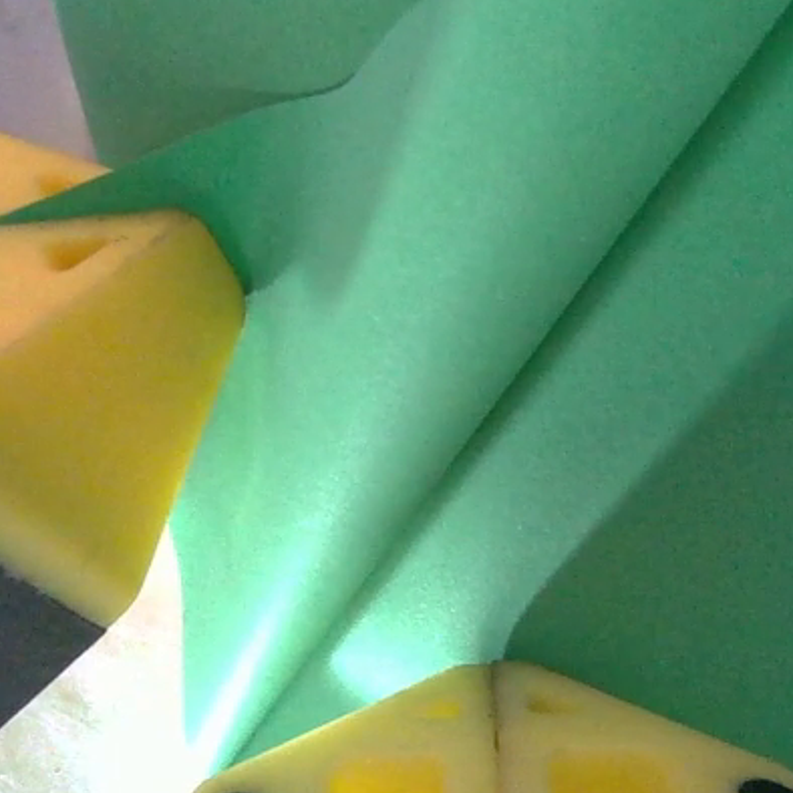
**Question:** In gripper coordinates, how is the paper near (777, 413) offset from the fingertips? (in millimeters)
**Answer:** right 24 mm, up 43 mm and back 9 mm

